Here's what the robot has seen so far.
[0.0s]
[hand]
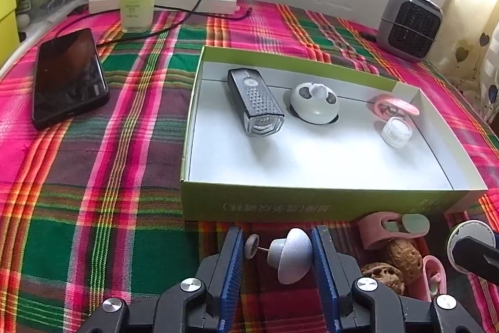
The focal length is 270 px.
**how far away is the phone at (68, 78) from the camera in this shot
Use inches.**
roughly 7.0 in

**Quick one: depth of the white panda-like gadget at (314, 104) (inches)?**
roughly 8.6 in

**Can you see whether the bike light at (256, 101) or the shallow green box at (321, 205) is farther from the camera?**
the bike light

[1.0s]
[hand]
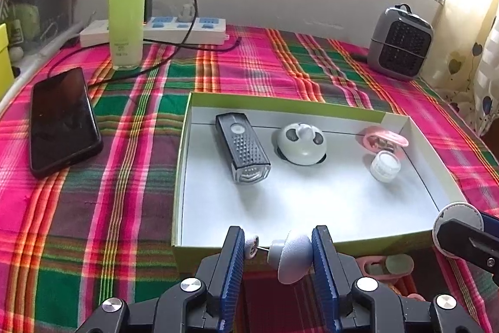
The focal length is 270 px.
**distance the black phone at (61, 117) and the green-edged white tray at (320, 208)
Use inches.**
roughly 10.2 in

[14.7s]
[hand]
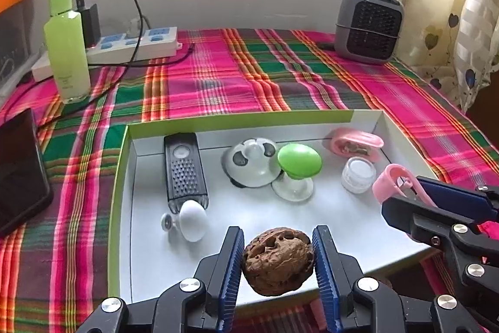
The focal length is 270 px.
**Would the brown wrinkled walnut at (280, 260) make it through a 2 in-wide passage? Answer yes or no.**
yes

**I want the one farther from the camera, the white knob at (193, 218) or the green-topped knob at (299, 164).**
the green-topped knob

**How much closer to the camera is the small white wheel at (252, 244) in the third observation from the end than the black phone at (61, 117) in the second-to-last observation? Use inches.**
2.9 in

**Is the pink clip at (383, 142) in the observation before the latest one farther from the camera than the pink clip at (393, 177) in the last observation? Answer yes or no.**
yes

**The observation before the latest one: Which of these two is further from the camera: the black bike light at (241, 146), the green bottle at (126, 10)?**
the green bottle

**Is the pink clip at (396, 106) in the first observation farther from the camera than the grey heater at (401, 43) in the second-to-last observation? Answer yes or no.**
no

